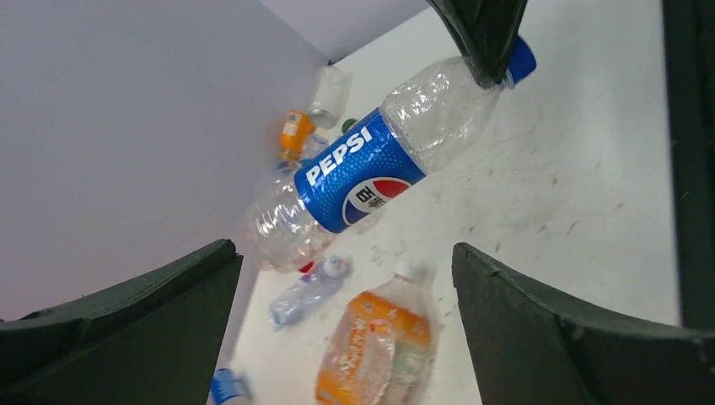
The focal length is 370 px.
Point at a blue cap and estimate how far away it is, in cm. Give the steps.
Location: (522, 62)
Opposite edges: (507, 66), (531, 50)
Apparent size = sqrt((531 - 507)^2 + (66 - 50)^2) = 29 px
Physical size ≈ 1.7 cm
Depth = focal length * physical size / apparent size = 370 * 1.7 / 29 = 21.7 cm
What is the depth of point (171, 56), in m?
0.73
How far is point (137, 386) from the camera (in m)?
0.08
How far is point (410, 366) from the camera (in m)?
0.40
